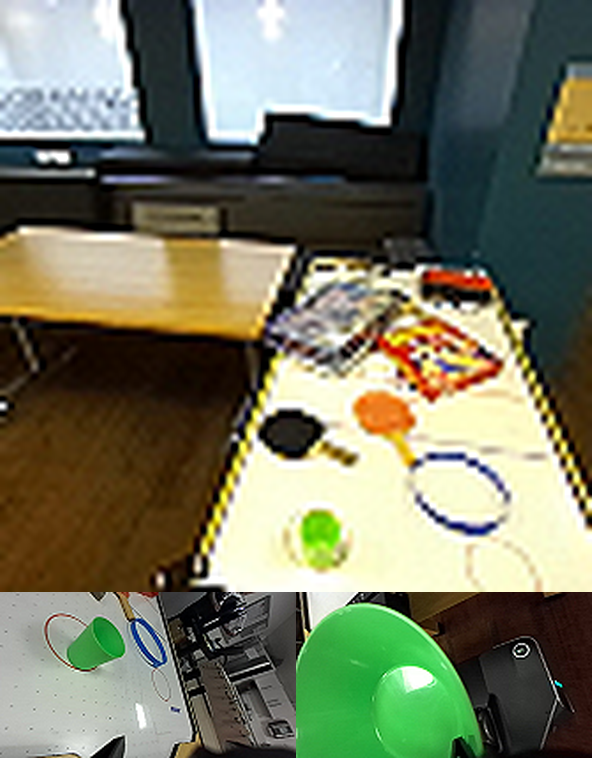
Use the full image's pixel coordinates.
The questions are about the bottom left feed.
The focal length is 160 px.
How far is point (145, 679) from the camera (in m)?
0.50
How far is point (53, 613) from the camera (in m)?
0.30
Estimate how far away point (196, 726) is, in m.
0.69
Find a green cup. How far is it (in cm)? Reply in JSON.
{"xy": [94, 644], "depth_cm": 24.9}
